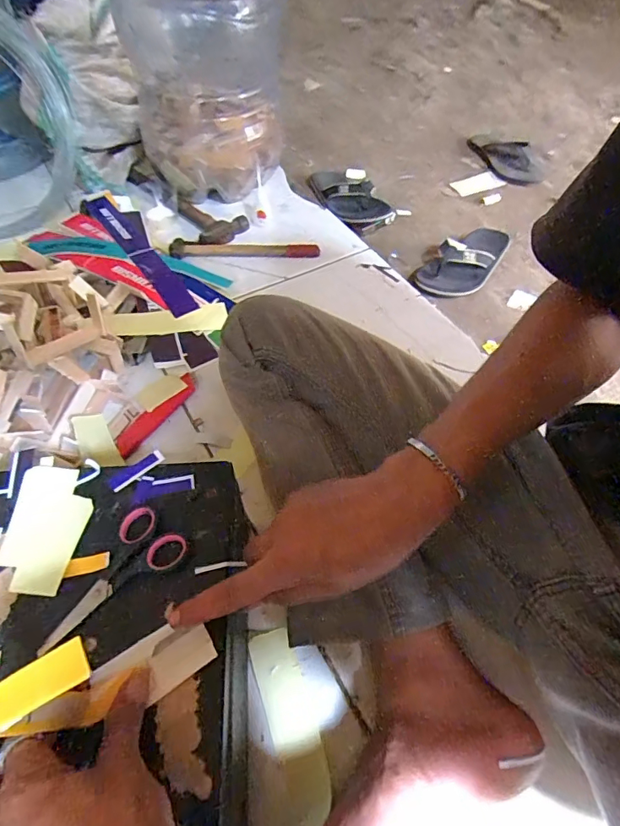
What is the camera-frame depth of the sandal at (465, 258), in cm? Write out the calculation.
Edges: (496, 229), (431, 296)
Physical size across the line of sight ≈ 19.0 cm
Size in the image = sqrt((496 - 431)^2 + (296 - 229)^2) = 93 px
Focal length ≈ 480 px
Depth = focal length * physical size / size in the image = 480 * 19.0 / 93 = 98.1 cm
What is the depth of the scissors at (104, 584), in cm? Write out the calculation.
Edges: (156, 525), (38, 656)
Physical size across the line of sight ≈ 12.9 cm
Size in the image = sqrt((156 - 38)^2 + (656 - 525)^2) = 176 px
Depth = focal length * physical size / size in the image = 480 * 12.9 / 176 = 35.2 cm
